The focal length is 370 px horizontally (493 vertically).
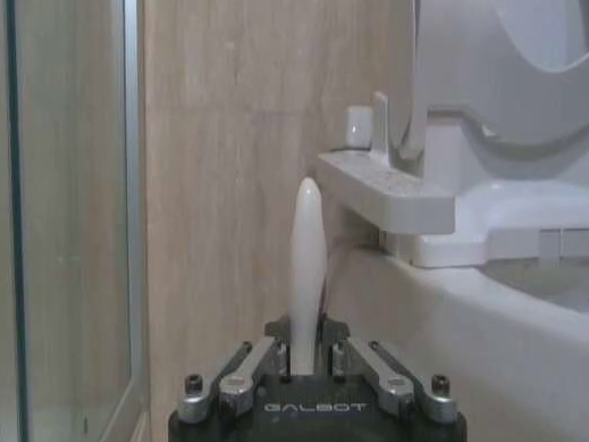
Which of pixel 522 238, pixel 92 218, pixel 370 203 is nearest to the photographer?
pixel 370 203

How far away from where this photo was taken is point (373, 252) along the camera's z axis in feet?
1.701

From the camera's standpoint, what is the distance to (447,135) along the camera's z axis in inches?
18.68

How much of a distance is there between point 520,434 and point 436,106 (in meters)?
0.300

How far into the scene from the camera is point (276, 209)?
785mm

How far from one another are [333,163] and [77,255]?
43.7cm

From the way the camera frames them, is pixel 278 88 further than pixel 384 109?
Yes

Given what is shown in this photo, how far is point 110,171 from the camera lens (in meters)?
0.729

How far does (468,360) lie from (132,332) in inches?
25.36

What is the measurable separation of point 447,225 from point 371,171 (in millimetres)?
139

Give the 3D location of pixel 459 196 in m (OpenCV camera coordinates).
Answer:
(0.219, -0.025, 0.487)

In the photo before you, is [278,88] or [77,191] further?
[278,88]

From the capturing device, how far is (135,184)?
0.743 meters

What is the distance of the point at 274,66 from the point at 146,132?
285mm

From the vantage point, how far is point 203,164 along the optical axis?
2.517 feet

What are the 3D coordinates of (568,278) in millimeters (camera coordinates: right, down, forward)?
(349, 55, 466)

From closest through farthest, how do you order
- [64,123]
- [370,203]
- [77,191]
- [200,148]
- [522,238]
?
[370,203]
[522,238]
[64,123]
[77,191]
[200,148]

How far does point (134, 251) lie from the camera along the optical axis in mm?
742

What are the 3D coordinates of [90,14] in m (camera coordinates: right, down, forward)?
(-0.354, -0.268, 0.624)

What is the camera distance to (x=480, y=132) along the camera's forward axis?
0.480 m

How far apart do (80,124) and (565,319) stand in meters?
0.663

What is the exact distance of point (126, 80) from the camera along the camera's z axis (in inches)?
29.14

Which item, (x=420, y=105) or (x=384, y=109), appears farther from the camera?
(x=384, y=109)
